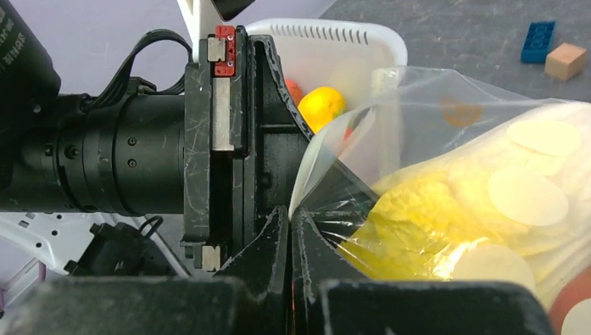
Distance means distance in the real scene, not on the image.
What's the as-the-crow-flies distance from the point at (538, 92) to the point at (83, 176)? 531 mm.
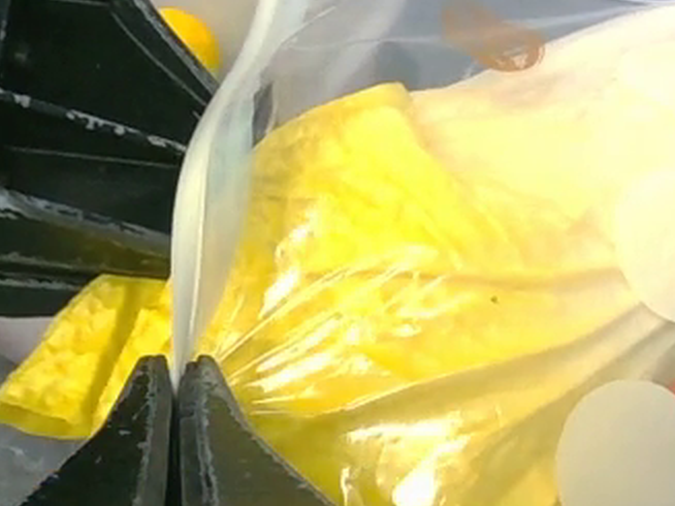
What's the as-the-crow-flies distance from the point at (36, 463) to the point at (461, 162)? 312 mm.
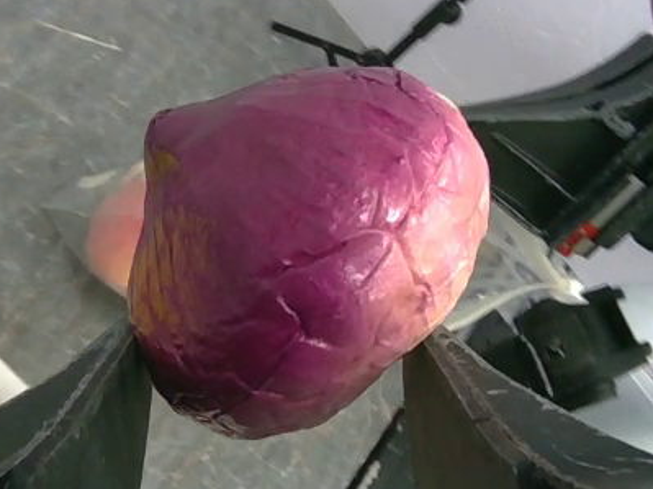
What's the as-the-crow-flies distance from the point at (396, 156) to the point at (308, 133)? 14 mm.
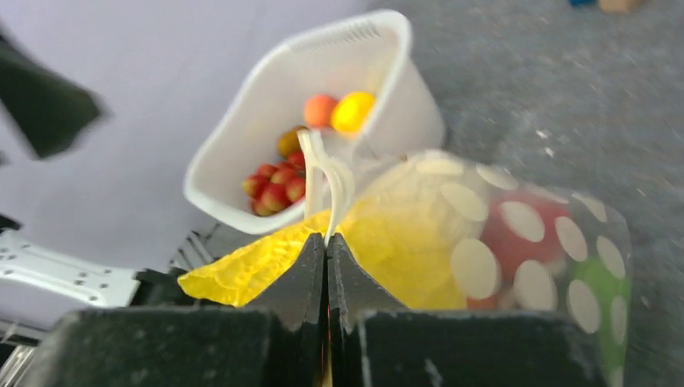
What's the as-the-crow-flies distance from the point at (668, 318) to the point at (3, 175)? 844 mm.
